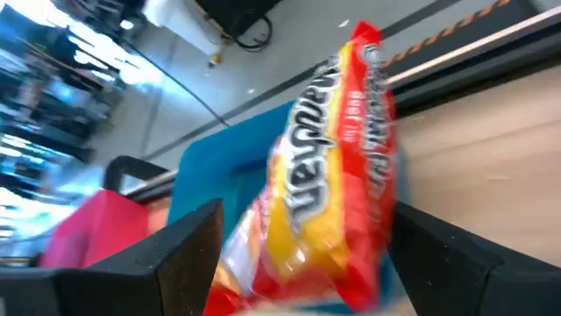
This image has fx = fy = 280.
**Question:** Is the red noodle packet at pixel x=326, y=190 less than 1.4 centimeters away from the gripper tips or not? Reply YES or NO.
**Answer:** NO

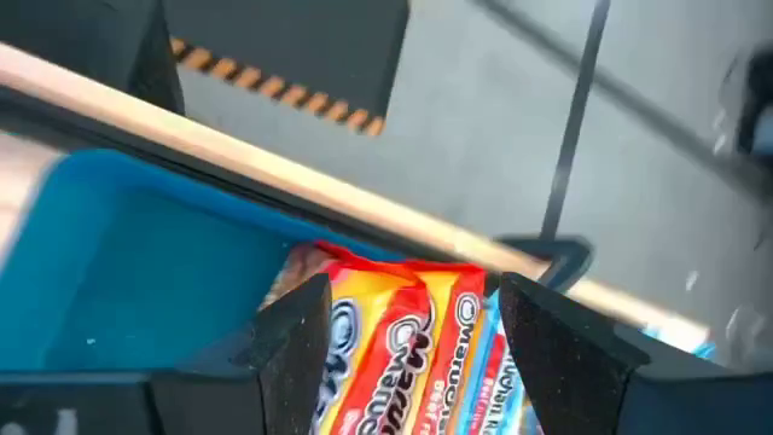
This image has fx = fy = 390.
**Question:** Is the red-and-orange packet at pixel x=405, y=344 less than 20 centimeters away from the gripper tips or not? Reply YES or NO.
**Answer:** YES

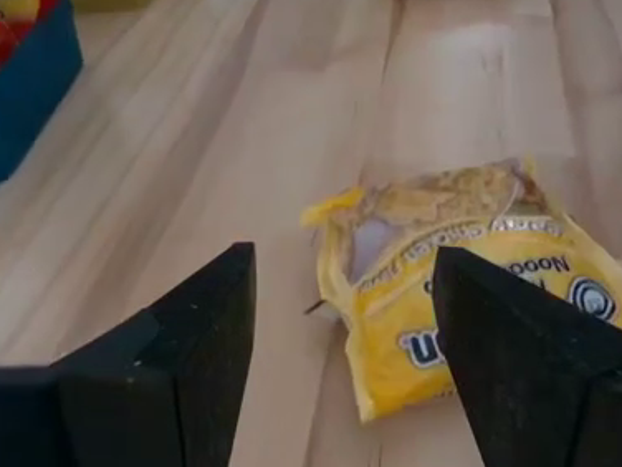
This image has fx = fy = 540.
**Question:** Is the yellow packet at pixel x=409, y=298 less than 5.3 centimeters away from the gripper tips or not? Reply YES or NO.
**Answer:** NO

